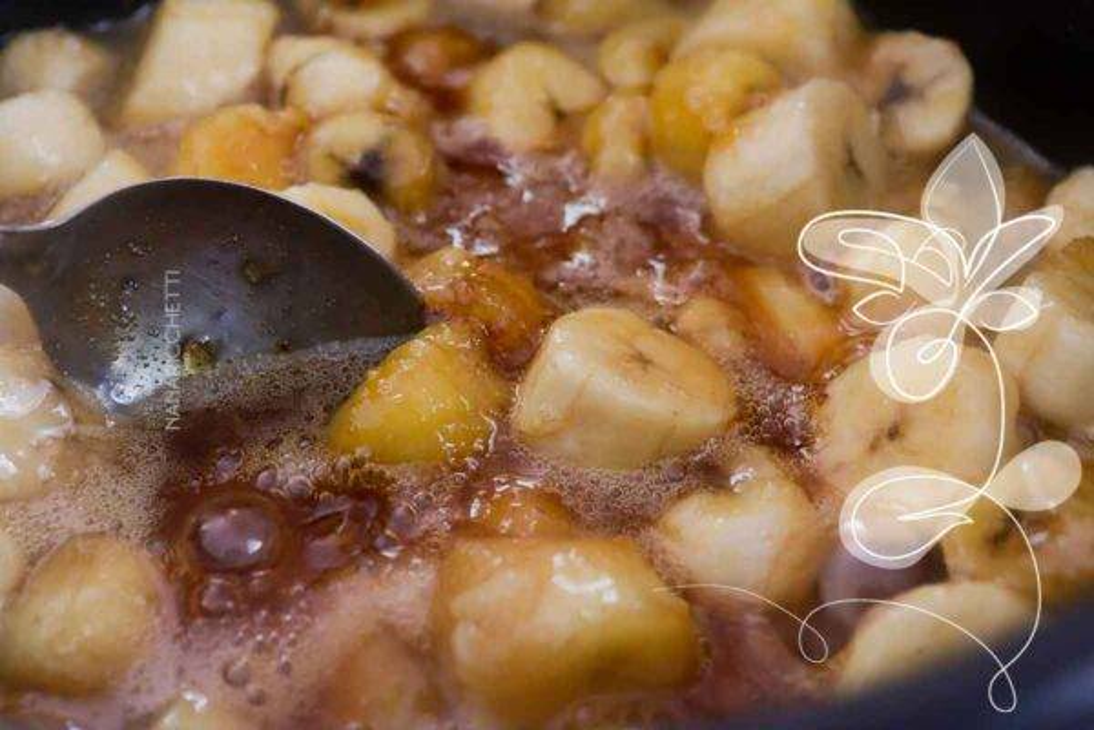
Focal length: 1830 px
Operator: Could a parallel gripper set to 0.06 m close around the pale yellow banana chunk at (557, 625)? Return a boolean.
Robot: true
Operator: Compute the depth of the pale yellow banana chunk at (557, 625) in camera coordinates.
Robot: 237 mm
